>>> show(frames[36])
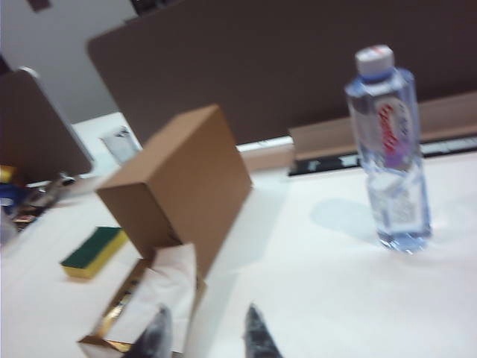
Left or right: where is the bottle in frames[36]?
right
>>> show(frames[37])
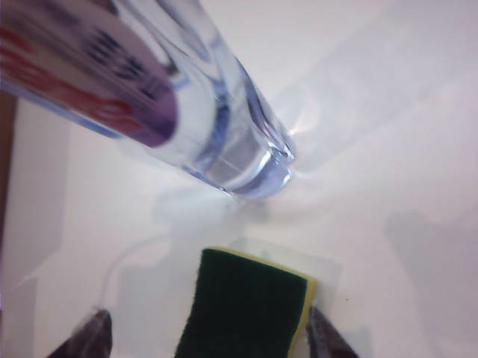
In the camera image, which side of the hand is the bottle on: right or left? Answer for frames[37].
left
